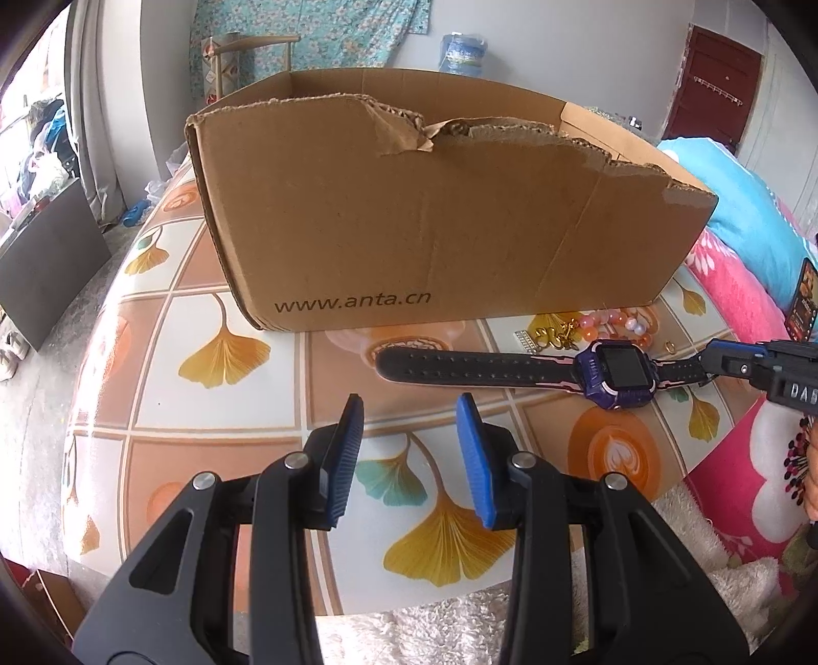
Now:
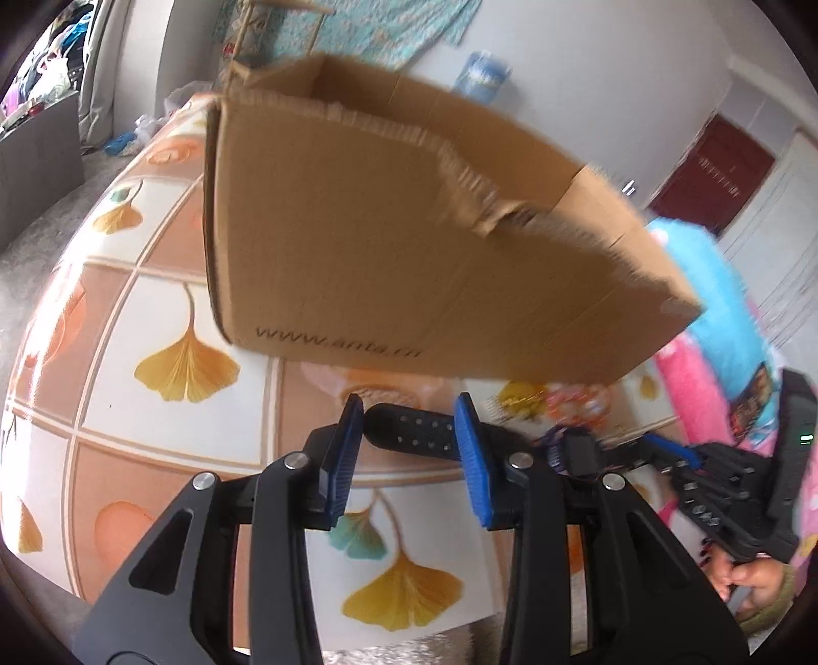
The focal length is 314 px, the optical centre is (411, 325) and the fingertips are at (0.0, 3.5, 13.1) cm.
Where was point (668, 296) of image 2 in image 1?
[667, 181]
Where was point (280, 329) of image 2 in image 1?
[296, 300]
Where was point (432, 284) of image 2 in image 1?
[407, 218]
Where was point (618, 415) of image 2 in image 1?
[665, 333]
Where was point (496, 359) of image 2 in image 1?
[509, 292]
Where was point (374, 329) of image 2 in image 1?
[377, 280]
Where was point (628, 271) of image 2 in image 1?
[604, 158]
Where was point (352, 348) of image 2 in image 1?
[365, 304]
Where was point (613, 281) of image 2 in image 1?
[591, 173]
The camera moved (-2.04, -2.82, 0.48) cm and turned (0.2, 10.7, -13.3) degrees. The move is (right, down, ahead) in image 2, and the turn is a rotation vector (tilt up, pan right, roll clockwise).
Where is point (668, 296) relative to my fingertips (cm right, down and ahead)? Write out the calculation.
In image 1: (667, 181)
Lens distortion: too large to triangulate
Depth by eye ≈ 13.4 cm
Right of the camera ≈ 14.7 cm
Down from the camera ≈ -1.6 cm
Offset = (right, down, depth) - fingertips = (14.7, -1.6, 13.4) - (0.0, 3.5, 13.1) = (14.7, -5.1, 0.3) cm
Between the fingers? no
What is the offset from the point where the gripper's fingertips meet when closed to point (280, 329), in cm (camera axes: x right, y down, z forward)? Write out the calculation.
In image 1: (296, 300)
Lens distortion: small
Corrected for the turn = (296, 300) rotated by (-0.2, -10.7, 13.3) degrees = (234, 264)
Shift in y = 264 - 329 = -65 px
Pixels from centre = 264 - 325 = -61 px
Depth = (focal length · move down - pixels from centre · move ahead) / shift = (314 · (-2.82) - (-61) · 0.48) / (-65) = (-885.48 - (-29.28)) / (-65) = -856.2 / (-65) = 13.2 cm
Right of the camera ≈ -5.8 cm
Down from the camera ≈ 0.2 cm
Offset = (right, down, depth) - fingertips = (-5.8, 0.2, 13.2) - (0.0, 3.5, 13.1) = (-5.8, -3.3, 0.1) cm
Between the fingers? no
